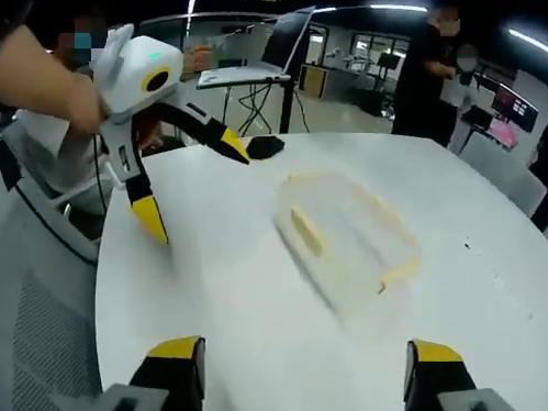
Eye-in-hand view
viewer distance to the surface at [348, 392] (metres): 0.155
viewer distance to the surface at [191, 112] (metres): 0.230
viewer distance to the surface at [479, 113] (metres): 2.203
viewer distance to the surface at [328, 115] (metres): 3.351
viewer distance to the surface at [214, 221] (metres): 0.332
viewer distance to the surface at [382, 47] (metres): 3.878
